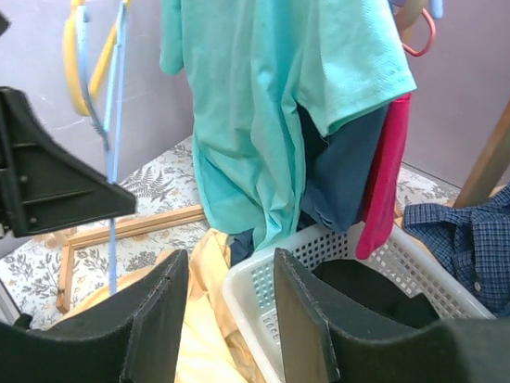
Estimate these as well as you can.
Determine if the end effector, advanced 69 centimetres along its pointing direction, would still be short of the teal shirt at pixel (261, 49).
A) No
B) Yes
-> A) No
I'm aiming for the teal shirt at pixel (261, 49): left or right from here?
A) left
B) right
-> B) right
